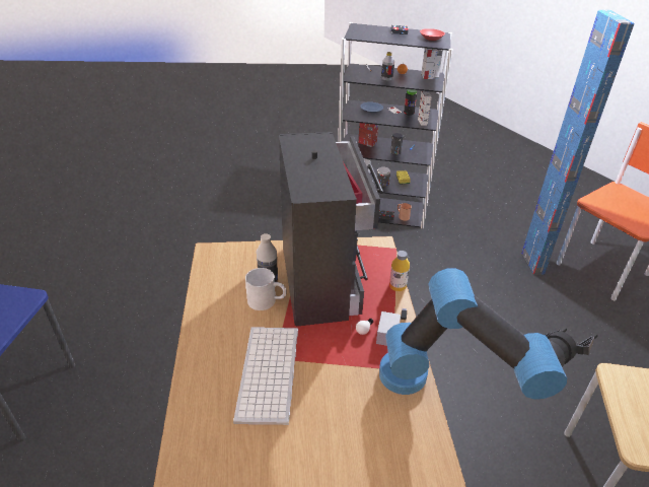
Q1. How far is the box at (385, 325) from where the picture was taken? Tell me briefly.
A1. From the lens, the box at (385, 325) is about 4.8ft away.

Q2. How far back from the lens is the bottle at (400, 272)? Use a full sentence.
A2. In camera coordinates, the bottle at (400, 272) has a depth of 5.3ft.

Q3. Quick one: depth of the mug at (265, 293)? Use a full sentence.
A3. The z-distance from the camera to the mug at (265, 293) is 5.1ft.

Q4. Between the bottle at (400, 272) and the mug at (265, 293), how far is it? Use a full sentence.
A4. Taking depth into account, the mug at (265, 293) and the bottle at (400, 272) are 1.3ft apart.

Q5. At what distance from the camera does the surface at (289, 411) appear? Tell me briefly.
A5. From the lens, the surface at (289, 411) is about 4.3ft away.

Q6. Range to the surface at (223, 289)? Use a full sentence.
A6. By my estimate, the surface at (223, 289) is 5.4ft from the camera.

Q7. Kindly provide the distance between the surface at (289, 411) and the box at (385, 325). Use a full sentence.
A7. Going straight from the surface at (289, 411) to the box at (385, 325) covers 1.2ft.

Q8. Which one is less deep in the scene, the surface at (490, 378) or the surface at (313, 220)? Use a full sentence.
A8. Looking at the surface at (490, 378) and the surface at (313, 220), what sits nearer the lens is the surface at (313, 220).

